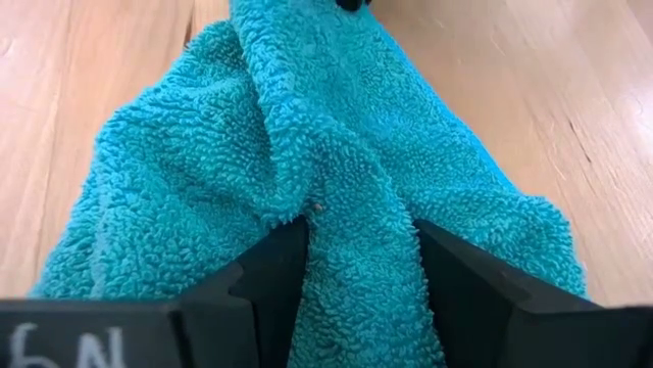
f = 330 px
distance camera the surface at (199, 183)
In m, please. 0.092 m
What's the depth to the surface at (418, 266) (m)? 0.092 m
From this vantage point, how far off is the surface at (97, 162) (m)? 0.088 m
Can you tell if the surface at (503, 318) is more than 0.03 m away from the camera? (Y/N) Y
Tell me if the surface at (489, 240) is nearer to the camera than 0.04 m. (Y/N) N
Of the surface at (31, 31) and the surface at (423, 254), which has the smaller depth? the surface at (423, 254)
